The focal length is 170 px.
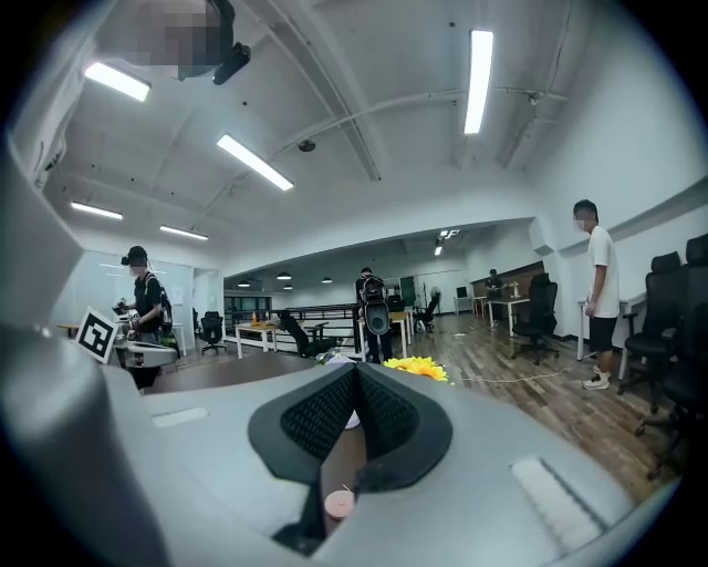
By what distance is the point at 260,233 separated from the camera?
4.023 metres

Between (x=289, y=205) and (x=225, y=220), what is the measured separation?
211.9 cm

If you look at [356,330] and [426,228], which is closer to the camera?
[426,228]

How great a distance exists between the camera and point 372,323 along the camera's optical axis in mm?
2087

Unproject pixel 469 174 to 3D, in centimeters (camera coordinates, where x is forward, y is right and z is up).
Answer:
(225.1, 192.8, 183.5)

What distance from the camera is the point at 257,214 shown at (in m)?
3.840

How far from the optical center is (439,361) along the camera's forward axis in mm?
2272

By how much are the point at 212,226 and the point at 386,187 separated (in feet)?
16.390

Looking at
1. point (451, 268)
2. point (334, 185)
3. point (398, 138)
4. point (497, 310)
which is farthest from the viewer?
point (451, 268)

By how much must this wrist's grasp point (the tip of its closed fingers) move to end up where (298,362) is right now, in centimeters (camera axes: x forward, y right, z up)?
(74.8, -32.9, -40.9)

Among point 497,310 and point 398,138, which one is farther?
point 497,310

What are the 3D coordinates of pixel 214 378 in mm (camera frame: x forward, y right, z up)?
(572, -679, -460)

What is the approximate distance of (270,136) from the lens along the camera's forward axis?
185.2 centimetres

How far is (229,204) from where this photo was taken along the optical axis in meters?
3.214

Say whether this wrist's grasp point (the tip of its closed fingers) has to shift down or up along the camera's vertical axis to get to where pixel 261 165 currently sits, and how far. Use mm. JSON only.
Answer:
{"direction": "up", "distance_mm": 1469}

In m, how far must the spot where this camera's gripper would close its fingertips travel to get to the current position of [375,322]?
2.057

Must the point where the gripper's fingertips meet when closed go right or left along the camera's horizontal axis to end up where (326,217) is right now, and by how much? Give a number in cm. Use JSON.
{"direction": "left", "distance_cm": 62.6}

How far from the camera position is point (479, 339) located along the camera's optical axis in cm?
285.8

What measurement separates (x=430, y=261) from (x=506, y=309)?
2.585 meters

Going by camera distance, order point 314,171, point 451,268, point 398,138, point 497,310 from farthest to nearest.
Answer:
point 451,268 > point 497,310 > point 314,171 > point 398,138

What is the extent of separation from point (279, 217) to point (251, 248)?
4.179 feet

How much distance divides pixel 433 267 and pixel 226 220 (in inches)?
245.80

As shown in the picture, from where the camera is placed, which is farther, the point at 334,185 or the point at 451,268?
the point at 451,268

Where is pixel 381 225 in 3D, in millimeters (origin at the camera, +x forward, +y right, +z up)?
(2845, 416, 985)

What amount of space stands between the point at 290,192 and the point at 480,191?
3.659 metres

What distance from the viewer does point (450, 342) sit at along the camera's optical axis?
119.58 inches

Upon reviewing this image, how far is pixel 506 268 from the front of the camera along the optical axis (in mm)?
3307
